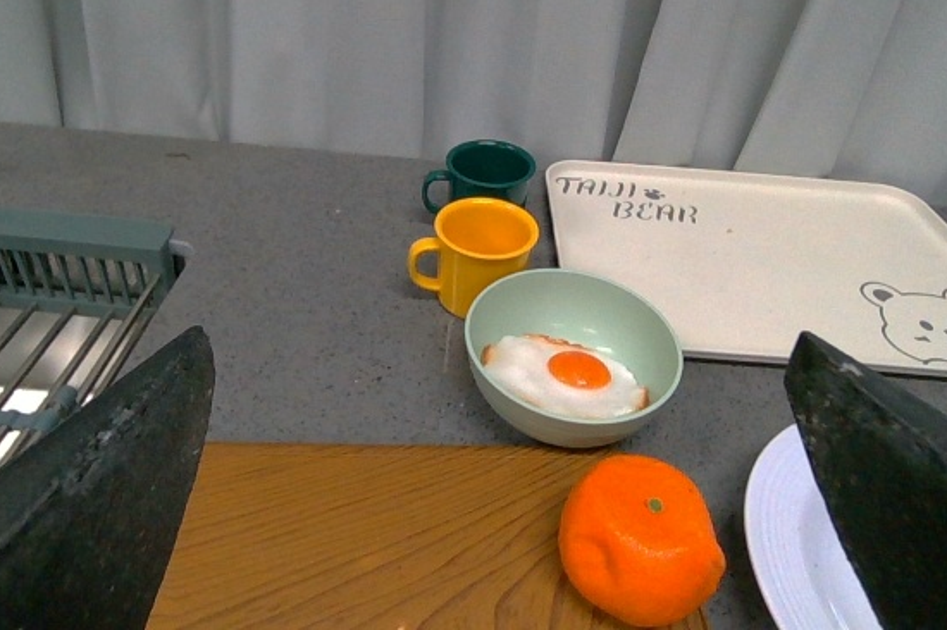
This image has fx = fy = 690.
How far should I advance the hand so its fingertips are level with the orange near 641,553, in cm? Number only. 10.7
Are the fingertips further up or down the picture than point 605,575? up
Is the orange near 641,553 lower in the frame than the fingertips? yes
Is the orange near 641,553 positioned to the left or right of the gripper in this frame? right
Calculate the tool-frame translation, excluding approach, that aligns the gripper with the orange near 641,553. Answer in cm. right: 8.1 and down: 20.4
